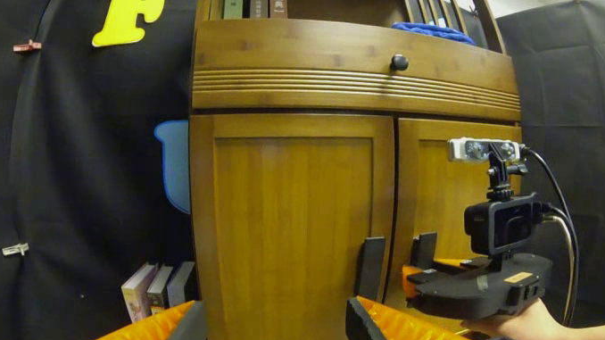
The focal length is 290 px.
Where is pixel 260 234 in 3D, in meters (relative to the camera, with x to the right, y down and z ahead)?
(-0.055, 0.097, 0.366)

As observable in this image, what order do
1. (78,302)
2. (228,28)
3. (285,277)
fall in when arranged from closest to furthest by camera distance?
(228,28)
(285,277)
(78,302)

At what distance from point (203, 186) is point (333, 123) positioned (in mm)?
191

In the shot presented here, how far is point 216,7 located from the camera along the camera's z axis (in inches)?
17.65

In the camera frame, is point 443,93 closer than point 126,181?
Yes

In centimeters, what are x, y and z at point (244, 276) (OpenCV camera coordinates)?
(-7.7, 16.9, 36.8)

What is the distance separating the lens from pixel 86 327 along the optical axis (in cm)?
65.2

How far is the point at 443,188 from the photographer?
400mm

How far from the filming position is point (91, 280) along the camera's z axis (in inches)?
26.44

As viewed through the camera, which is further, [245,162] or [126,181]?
[126,181]

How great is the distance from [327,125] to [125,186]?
24.72 inches

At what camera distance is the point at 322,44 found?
0.357m

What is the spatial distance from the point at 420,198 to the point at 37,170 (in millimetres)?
991

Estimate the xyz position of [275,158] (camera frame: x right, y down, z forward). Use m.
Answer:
(-0.034, -0.017, 0.360)

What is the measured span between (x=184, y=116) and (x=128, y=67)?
0.252 meters

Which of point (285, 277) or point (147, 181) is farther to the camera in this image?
point (147, 181)

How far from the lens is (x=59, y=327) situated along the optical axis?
1.890 ft

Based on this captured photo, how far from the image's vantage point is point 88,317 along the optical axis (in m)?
0.660

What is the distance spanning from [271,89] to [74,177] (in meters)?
0.703

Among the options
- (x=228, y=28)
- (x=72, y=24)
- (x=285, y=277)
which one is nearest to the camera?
(x=228, y=28)

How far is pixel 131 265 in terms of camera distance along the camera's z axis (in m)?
0.710

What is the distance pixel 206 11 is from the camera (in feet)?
1.173

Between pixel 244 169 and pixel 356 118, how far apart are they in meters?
0.166
